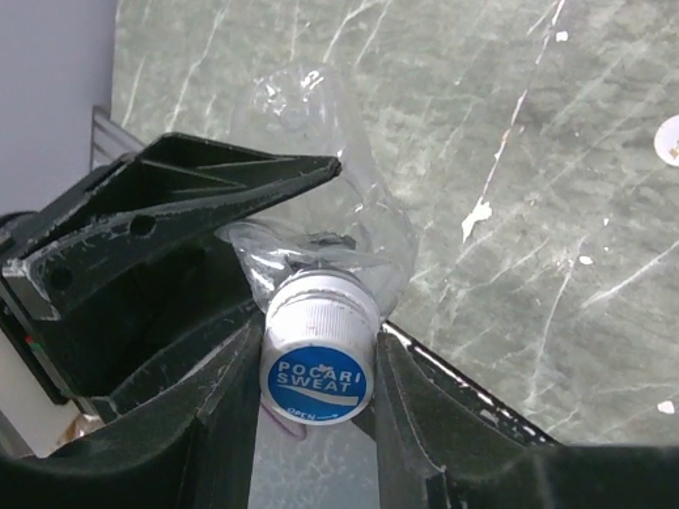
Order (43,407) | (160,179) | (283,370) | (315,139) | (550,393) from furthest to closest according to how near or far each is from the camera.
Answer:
(550,393) > (315,139) > (160,179) > (43,407) > (283,370)

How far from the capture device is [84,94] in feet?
2.331

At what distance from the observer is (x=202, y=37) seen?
1.886ft

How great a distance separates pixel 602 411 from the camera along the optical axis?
15.30 inches

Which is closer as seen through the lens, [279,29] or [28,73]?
[279,29]

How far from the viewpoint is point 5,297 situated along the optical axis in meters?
0.183

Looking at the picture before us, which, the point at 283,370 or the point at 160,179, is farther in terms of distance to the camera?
the point at 160,179

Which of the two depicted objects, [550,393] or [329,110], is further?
[550,393]

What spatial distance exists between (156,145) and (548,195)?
260mm

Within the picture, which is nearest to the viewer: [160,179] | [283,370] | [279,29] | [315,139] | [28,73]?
[283,370]

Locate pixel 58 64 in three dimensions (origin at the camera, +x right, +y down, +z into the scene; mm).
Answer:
(-331, -223, 669)

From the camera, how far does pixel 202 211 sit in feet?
0.686

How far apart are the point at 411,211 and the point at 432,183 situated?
3.0 cm

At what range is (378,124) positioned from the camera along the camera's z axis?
1.503 feet

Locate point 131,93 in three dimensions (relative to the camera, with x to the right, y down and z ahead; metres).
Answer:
(-0.249, -0.192, 0.681)

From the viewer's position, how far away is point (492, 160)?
0.401 metres

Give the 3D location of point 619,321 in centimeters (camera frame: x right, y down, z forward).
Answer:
(18.3, 4.4, 36.9)

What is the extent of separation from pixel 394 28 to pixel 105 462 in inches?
16.56

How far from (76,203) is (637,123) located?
1.010ft

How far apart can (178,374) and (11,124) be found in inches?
22.64

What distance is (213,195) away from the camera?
226 mm

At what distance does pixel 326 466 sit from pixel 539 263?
1.087 ft

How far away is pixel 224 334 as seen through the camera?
0.235 metres
